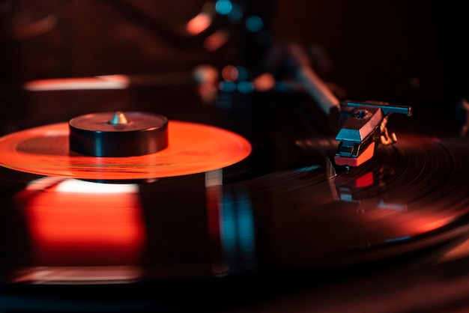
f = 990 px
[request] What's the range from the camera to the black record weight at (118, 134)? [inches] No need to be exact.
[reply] Roughly 15 in
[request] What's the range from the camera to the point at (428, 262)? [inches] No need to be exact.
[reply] Roughly 11 in
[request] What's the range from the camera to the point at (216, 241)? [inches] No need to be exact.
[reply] Roughly 11 in
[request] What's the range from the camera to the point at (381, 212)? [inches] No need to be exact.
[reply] Roughly 12 in
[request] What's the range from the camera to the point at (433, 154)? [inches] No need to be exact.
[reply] Roughly 15 in
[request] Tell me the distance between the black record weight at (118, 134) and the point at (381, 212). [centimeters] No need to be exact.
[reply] Roughly 12 cm
